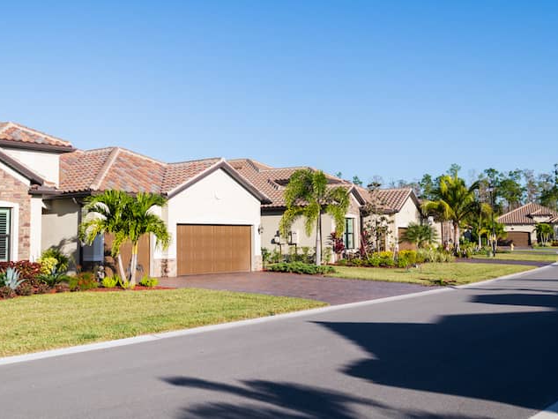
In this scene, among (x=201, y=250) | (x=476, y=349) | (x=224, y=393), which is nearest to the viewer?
(x=224, y=393)

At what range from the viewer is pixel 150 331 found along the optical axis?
34.2ft

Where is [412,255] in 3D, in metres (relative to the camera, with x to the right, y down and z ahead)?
(7.88, 2.70, 32.29)

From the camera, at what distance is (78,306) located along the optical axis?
13395mm

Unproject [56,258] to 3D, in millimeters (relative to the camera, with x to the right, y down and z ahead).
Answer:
(-7850, 1746, 19307)

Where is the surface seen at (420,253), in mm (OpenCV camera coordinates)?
(8661, 2707, 33734)

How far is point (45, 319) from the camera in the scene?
11.4 m

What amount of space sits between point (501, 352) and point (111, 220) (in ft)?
41.6

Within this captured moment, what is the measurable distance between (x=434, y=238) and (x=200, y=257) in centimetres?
2170

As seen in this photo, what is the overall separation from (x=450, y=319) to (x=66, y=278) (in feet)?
38.4

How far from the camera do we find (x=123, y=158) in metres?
24.3

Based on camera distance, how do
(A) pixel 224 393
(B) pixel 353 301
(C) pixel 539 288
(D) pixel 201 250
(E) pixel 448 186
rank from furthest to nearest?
(E) pixel 448 186
(D) pixel 201 250
(C) pixel 539 288
(B) pixel 353 301
(A) pixel 224 393

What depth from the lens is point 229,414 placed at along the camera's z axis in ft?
18.2

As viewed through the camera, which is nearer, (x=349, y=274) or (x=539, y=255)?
(x=349, y=274)

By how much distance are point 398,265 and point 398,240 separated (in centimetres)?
903

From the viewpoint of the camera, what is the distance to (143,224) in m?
17.6

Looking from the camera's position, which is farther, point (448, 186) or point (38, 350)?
point (448, 186)

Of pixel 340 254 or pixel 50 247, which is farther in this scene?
pixel 340 254

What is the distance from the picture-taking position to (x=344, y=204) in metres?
27.0

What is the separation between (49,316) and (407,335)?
7.58 meters

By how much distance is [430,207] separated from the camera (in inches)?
1626

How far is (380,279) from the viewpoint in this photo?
22.0 m

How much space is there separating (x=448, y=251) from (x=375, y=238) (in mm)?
6773
